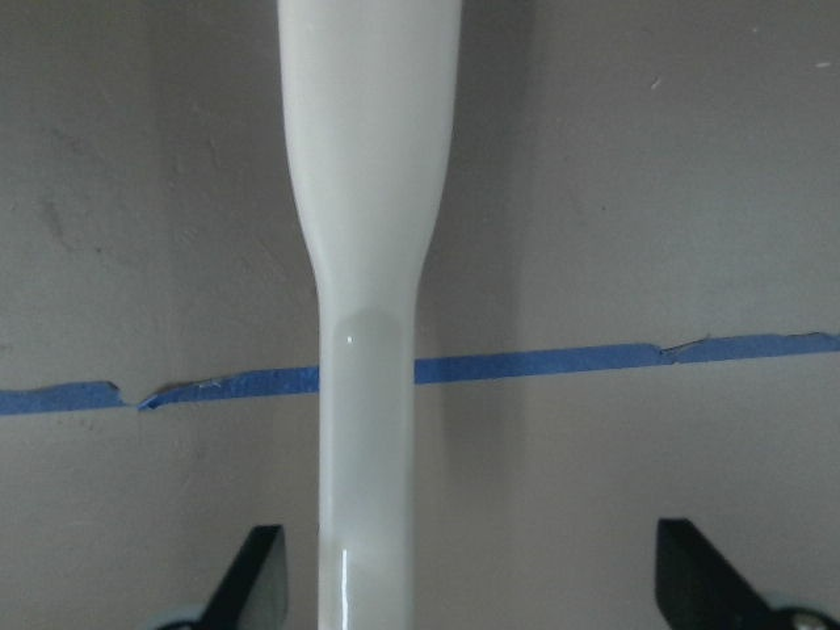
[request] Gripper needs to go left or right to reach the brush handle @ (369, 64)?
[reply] Left.
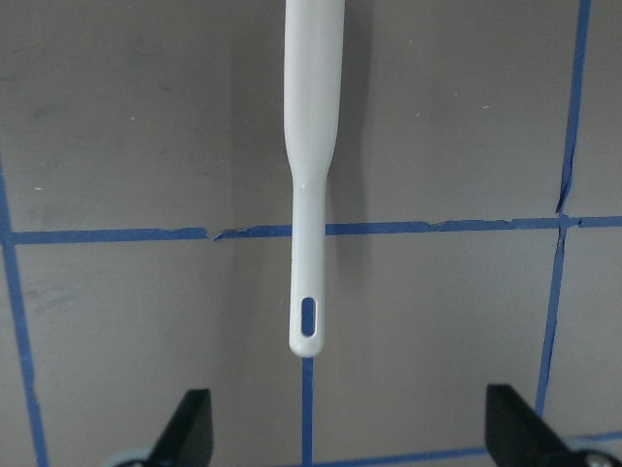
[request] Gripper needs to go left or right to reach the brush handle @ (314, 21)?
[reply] Left.
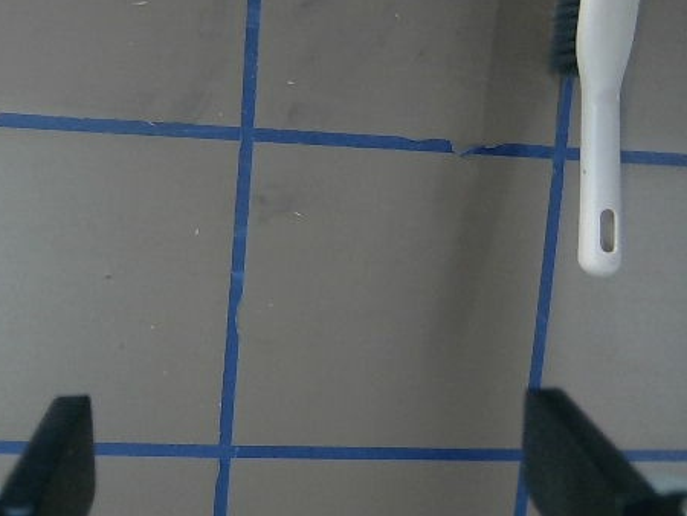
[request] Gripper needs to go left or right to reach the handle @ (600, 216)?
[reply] Right.
